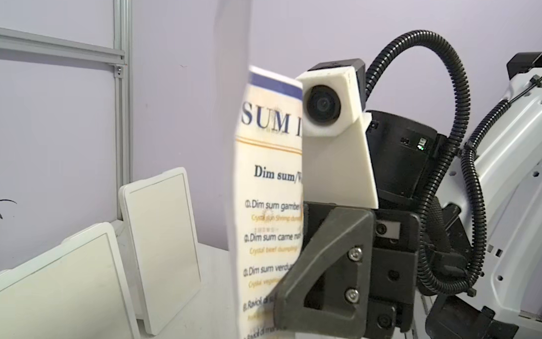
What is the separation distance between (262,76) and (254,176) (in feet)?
0.121

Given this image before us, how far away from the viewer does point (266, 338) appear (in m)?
0.135

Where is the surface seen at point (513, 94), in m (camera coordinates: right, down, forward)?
(0.255, -0.072, 0.382)

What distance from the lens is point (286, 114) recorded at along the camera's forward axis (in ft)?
0.496

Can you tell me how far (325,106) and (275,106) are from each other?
0.054 metres

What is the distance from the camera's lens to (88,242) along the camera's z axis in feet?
1.037

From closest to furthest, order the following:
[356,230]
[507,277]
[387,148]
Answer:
[356,230] → [387,148] → [507,277]

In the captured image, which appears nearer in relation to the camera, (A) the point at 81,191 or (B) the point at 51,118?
(B) the point at 51,118

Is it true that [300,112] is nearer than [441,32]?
Yes

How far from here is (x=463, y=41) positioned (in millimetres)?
653

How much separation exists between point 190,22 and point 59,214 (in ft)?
1.648

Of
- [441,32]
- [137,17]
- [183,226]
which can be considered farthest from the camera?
[137,17]

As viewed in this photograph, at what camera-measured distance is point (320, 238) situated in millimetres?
164

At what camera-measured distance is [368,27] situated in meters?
0.690

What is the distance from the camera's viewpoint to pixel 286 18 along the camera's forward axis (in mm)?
727

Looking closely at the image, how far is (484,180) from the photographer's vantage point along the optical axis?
33.5cm

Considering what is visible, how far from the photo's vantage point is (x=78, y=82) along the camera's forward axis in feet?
2.398

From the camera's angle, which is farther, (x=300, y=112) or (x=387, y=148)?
(x=387, y=148)

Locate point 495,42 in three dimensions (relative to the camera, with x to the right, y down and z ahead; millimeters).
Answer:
(392, -206, 641)

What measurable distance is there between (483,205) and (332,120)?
0.216 metres

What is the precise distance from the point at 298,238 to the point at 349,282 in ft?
0.142

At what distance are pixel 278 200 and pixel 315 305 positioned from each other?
2.80 inches

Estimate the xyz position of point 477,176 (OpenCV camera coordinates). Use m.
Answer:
(0.189, 0.008, 0.323)
